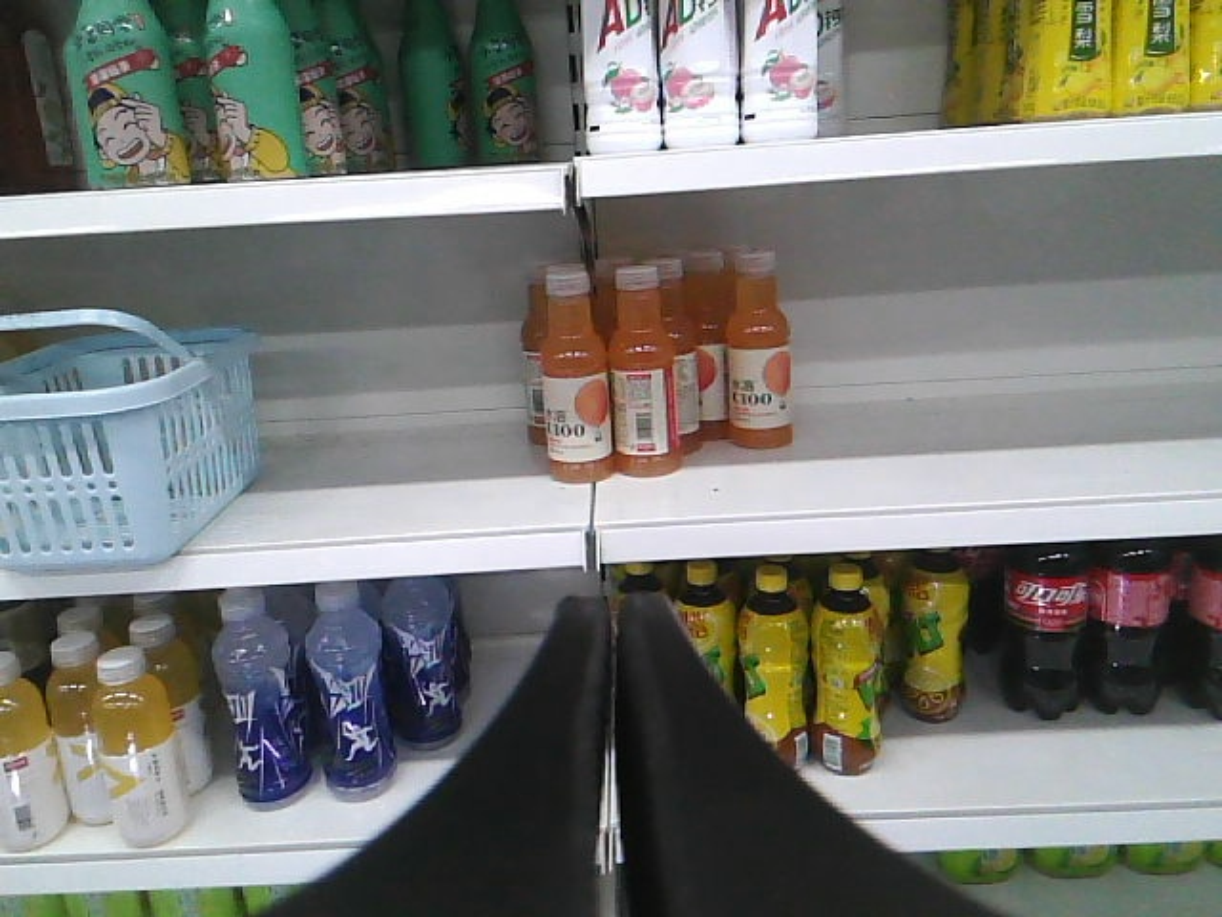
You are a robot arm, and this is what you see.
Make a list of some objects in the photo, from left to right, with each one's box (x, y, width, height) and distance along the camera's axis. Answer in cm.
1. light blue plastic basket: [0, 309, 258, 262]; 73.2 cm
2. yellow bottle: [46, 632, 65, 193]; 88.6 cm
3. green bottle: [65, 0, 126, 189]; 71.0 cm
4. yellow bottle: [130, 613, 82, 180]; 91.5 cm
5. green bottle: [153, 0, 68, 183]; 76.1 cm
6. green bottle: [204, 0, 105, 181]; 72.4 cm
7. green bottle: [279, 0, 69, 176]; 81.5 cm
8. green bottle: [317, 0, 76, 174]; 90.8 cm
9. green bottle: [399, 0, 71, 168]; 95.5 cm
10. green bottle: [470, 0, 70, 164]; 94.5 cm
11. orange juice bottle: [540, 264, 75, 219]; 87.0 cm
12. orange juice bottle: [609, 266, 73, 212]; 87.4 cm
13. orange juice bottle: [645, 256, 56, 199]; 92.0 cm
14. orange juice bottle: [684, 248, 47, 191]; 97.4 cm
15. orange juice bottle: [726, 250, 66, 199]; 93.5 cm
16. dark cola bottle: [1001, 543, 89, 177]; 94.1 cm
17. yellow package: [1020, 0, 93, 120]; 76.5 cm
18. dark cola bottle: [1083, 539, 93, 175]; 93.7 cm
19. yellow package: [1113, 0, 77, 115]; 75.8 cm

